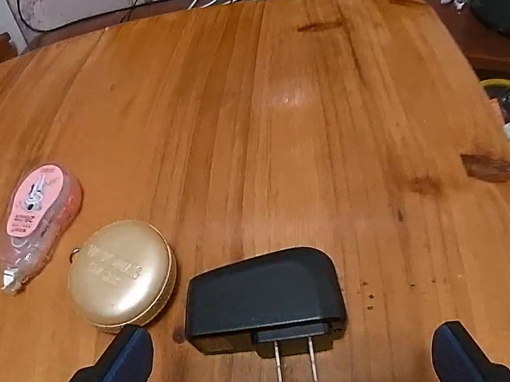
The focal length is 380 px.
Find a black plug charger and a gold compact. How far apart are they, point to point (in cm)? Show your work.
Black plug charger: pixel (264, 291), depth: about 13.8 cm
Gold compact: pixel (121, 273), depth: about 15.3 cm
Gap in the image plane: about 6.5 cm
Depth gap = 15.3 - 13.8 = 1.5 cm
Straight-line distance = sqrt(gap in the image plane^2 + depth gap^2) = sqrt(6.5^2 + 1.5^2) = 6.7 cm
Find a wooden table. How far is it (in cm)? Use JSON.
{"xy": [288, 127], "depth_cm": 22.0}
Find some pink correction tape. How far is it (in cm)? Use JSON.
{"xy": [41, 212], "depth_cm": 17.5}
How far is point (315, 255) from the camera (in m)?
0.146
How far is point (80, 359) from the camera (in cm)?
14.9
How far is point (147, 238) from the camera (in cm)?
16.3
